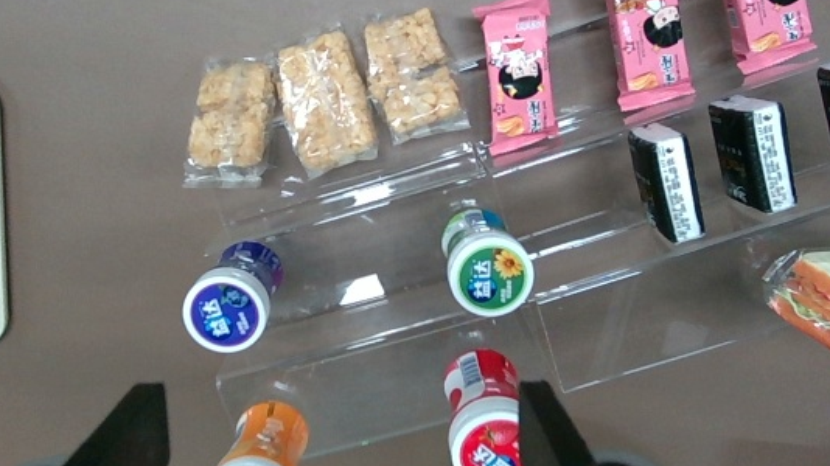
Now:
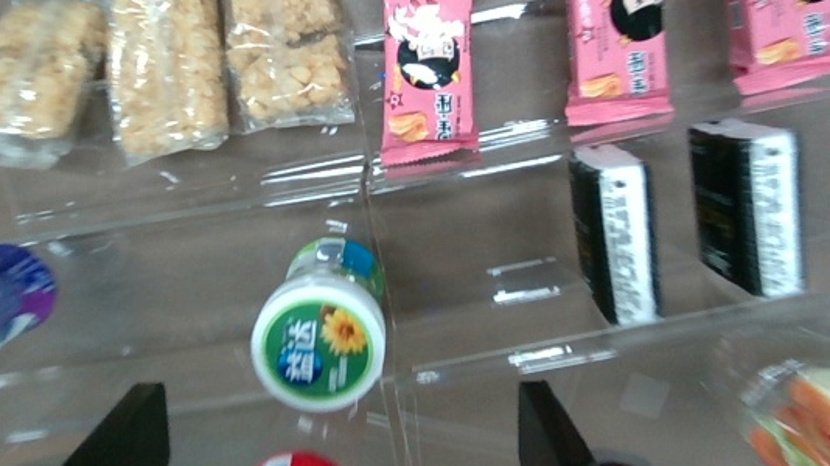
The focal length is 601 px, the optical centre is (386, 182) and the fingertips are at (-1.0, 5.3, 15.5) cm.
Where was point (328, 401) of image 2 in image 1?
[501, 309]
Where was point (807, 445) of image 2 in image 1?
[806, 299]
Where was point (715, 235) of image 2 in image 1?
[734, 176]
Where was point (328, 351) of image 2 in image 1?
[499, 277]
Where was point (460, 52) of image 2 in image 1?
[542, 70]
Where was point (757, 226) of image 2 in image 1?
[763, 166]
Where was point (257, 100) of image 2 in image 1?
[401, 120]
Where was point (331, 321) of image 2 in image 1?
[500, 258]
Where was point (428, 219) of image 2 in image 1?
[524, 190]
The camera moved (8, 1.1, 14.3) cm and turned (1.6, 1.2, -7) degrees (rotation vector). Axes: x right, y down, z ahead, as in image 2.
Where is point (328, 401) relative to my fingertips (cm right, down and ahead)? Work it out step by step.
Match in image 1: (501, 309)
Lens distortion: small
Corrected for the turn = (501, 309) rotated by (-1.6, -1.2, 7) degrees = (471, 339)
Parallax in x = 471 - 328 = 143 px
Pixels from centre = 471 - 386 = 85 px
Depth = (focal length × move right - pixels from centre × move ahead) / parallax = (601 × 8 - 85 × 14.3) / 143 = (4808 - 1215.5) / 143 = 3592.5 / 143 = 25.1 cm
Right of the camera = (x - centre x) × depth / focal length = (328 - 386) × 25.1 / 601 = -2.4 cm
Down from the camera = (y - centre y) × depth / focal length = (401 - 182) × 25.1 / 601 = 9.1 cm
Offset = (right, down, depth) - fingertips = (-2.4, 9.1, 25.1) - (-1.0, 5.3, 15.5) = (-1.4, 3.8, 9.6) cm
Is that point where the fingertips would close? no
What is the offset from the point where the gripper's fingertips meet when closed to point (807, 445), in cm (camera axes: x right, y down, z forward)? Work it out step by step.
Match in image 1: (806, 299)
Lens distortion: small
Corrected for the turn = (806, 299) rotated by (-1.6, -1.2, 7) degrees = (772, 364)
Parallax in y = 364 - 445 = -81 px
Pixels from centre = 364 - 182 = 182 px
Depth = (focal length × move down - pixels from centre × move ahead) / parallax = (601 × 1.1 - 182 × 14.3) / (-81) = (661.1 - 2602.6) / (-81) = -1941.5 / (-81) = 24.0 cm
Right of the camera ≈ 17.0 cm
Down from the camera ≈ 10.6 cm
Offset = (right, down, depth) - fingertips = (17.0, 10.6, 24.0) - (-1.0, 5.3, 15.5) = (18.0, 5.3, 8.5) cm
Is that point where the fingertips would close? no
